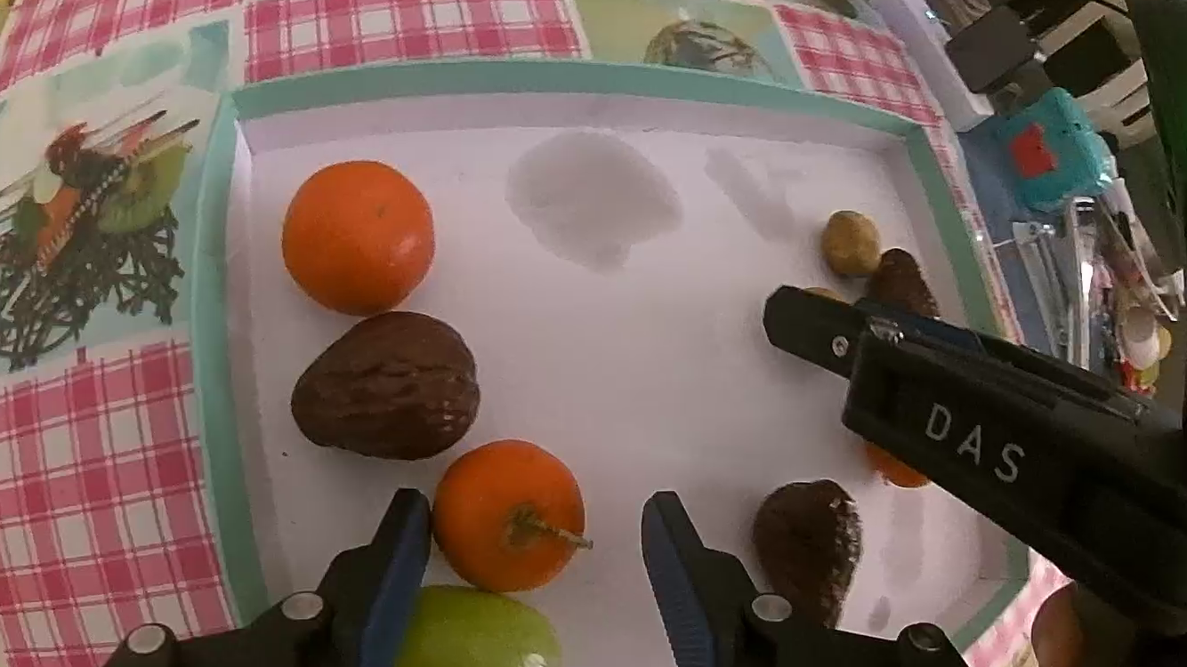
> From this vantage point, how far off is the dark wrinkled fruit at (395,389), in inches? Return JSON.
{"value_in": 4.6}
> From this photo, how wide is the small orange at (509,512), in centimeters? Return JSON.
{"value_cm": 3.4}
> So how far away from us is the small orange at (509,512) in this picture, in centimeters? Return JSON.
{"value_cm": 11.2}
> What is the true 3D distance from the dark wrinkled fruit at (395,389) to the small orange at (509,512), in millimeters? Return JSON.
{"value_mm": 36}
